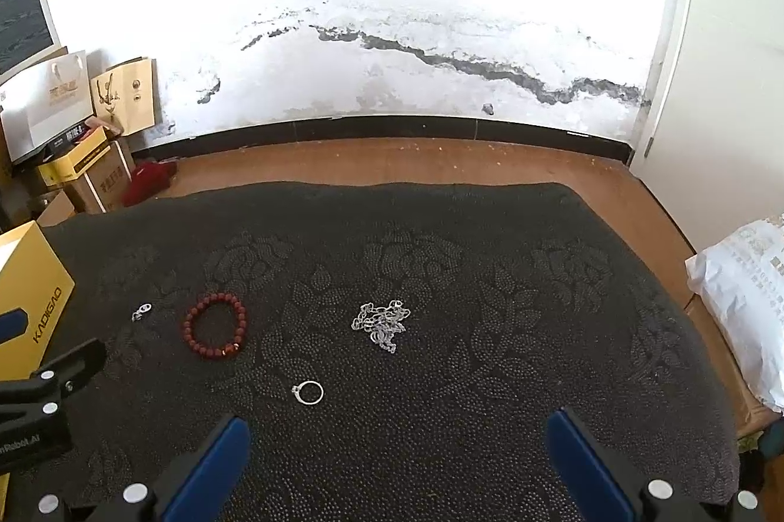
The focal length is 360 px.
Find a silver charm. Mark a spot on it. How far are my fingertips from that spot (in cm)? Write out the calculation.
Where the fingertips would meet: pixel (402, 413), depth ≈ 12.9 cm
Silver charm: pixel (382, 323), depth ≈ 28.2 cm
Ahead = object depth - fingertip depth = 28.2 - 12.9 = 15.3 cm
Right of the fingertips ≈ -1.4 cm
Down from the fingertips ≈ -3.0 cm
Total distance = √(ahead² + right² + down²) = √(15.3² + (-1.4)² + (-3.0)²) = 15.7 cm
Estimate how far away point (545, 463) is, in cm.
21.2
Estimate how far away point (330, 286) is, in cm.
30.6
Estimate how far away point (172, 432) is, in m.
0.218
